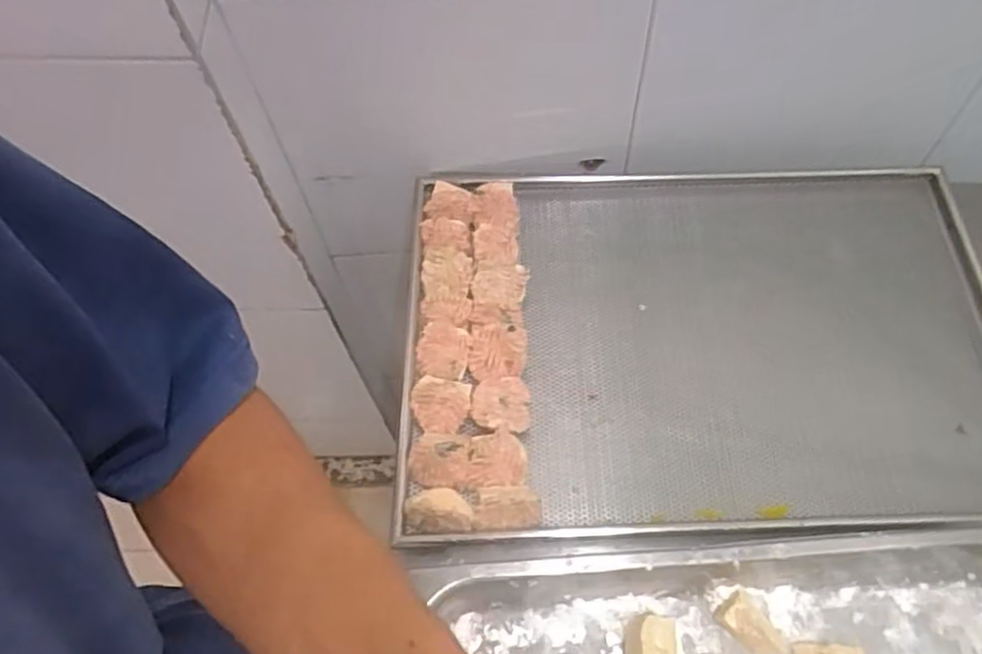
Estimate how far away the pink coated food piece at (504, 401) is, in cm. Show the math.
Edge pixels: (470, 407), (529, 407)
True size ≈ 5.5 cm
Size in pixels = 529 − 470 = 59 px
Focal length ≈ 690 px
Depth = focal length × true size / size in pixels = 690 × 5.5 / 59 = 64.3 cm
